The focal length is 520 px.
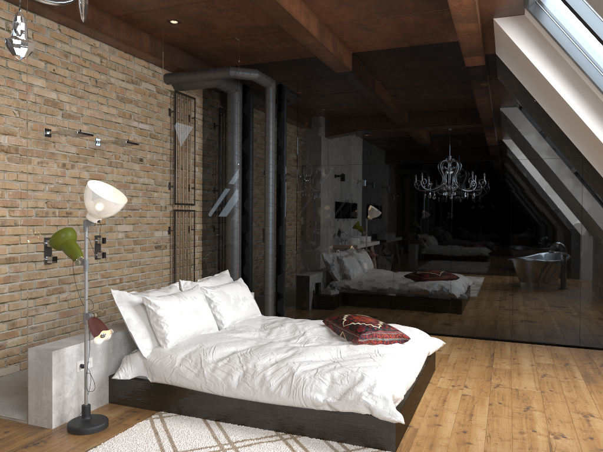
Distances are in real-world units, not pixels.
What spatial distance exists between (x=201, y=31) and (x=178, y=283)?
8.30 feet

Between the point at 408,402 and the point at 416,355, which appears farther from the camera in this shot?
the point at 416,355

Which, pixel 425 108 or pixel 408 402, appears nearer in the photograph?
pixel 408 402

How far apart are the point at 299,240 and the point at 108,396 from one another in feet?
11.1

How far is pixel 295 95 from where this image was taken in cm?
666

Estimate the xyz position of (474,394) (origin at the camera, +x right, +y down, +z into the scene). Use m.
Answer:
(1.33, 1.30, 4.02)

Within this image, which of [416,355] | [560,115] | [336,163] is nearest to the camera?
[416,355]

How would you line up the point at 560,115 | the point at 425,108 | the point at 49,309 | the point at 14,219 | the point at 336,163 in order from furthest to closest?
the point at 336,163
the point at 425,108
the point at 560,115
the point at 14,219
the point at 49,309

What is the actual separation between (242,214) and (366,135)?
1950mm

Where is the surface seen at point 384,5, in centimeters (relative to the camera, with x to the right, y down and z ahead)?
(78, -209, 493)

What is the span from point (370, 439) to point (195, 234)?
2813 mm

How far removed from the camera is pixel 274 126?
6563 millimetres

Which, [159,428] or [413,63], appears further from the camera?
[413,63]

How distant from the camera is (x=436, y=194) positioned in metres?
6.04

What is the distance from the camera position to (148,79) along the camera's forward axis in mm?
4457

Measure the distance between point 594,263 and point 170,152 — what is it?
14.6 ft

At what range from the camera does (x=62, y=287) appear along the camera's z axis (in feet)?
11.9

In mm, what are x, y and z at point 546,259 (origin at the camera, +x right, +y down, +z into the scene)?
(2639, 364, 5619)

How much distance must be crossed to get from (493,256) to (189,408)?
380cm

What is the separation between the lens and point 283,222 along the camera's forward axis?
6.75 meters

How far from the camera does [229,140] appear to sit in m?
5.78

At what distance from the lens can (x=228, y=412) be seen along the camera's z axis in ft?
11.2

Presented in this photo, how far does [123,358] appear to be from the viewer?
12.8 feet
